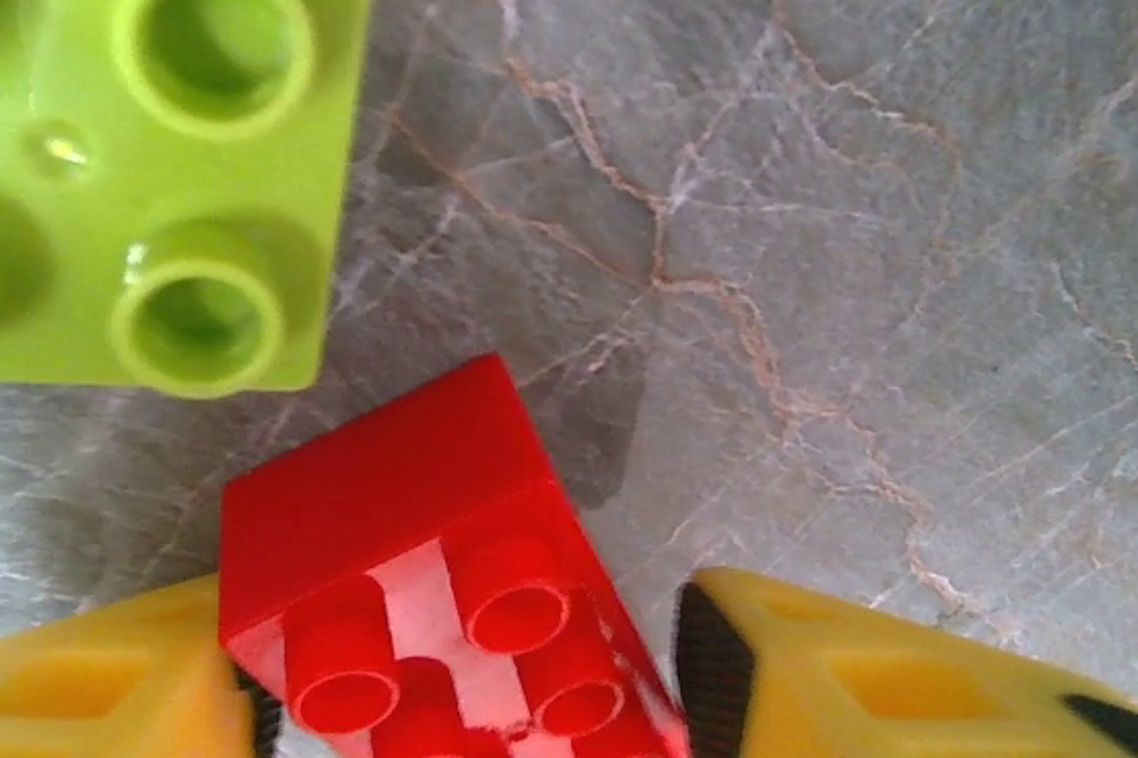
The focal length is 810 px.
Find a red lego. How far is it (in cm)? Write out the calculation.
Position in the image: (421, 598)
Edge pixels: (298, 720), (600, 568)
Size in the image = sqrt((600 - 298)^2 + (720 - 568)^2) = 338 px
Real size ≈ 2.9 cm
Distance = focal length * real size / size in the image = 810 * 2.9 / 338 = 6.9 cm
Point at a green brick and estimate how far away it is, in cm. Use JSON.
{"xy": [95, 38], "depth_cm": 4.1}
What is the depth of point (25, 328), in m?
0.05
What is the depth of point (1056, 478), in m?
0.12
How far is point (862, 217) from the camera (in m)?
0.08
